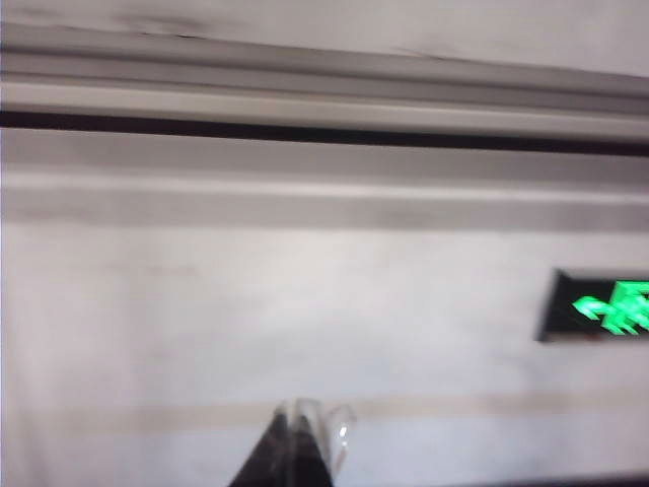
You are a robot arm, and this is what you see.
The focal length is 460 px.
Of the tray at (305, 96) and the spot at (615, 109), the lower depth value goes to the tray at (305, 96).
Out of the spot at (18, 444) and the spot at (31, 47), closest to the camera is the spot at (31, 47).
Measured point to point, the tray at (305, 96) and the spot at (31, 47) are 199mm apart.
The distance from the spot at (99, 70) to the spot at (553, 70) is 365mm.
The photo places the spot at (99, 70) at a depth of 345mm.
Seen from the camera, the spot at (28, 90) lies at a depth of 322mm.
The camera is separated from the spot at (155, 443) by 521mm.
